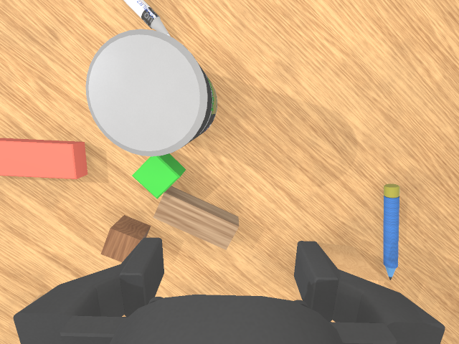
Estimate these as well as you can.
How far does the hand need to go straight ahead to be even with the can at 149,93?
2.2 inches
What lateral offset do the fingertips have to make up to be aligned with the block at 124,238?
left by 4.4 inches
How far is the can at 149,93 laterally from where the fingertips are?
left by 1.9 inches
What's the planar correction from the current tool axis to the block at 42,158?
left by 7.5 inches / up by 0.5 inches
sideways offset the block at 197,217 vs gripper
left by 1.4 inches
What left-right shift would put the TCP in line with the cube at 158,173?
left by 2.7 inches
Specify the displacement of the fingertips to the surface at 386,30, resolved along the gripper's left-right, up-down and forward-back axes.
right by 5.9 inches / up by 5.3 inches / forward by 6.6 inches
how much do i slide the jaws over and up or down so they're lined up on the surface at 304,89
right by 2.9 inches / up by 3.2 inches
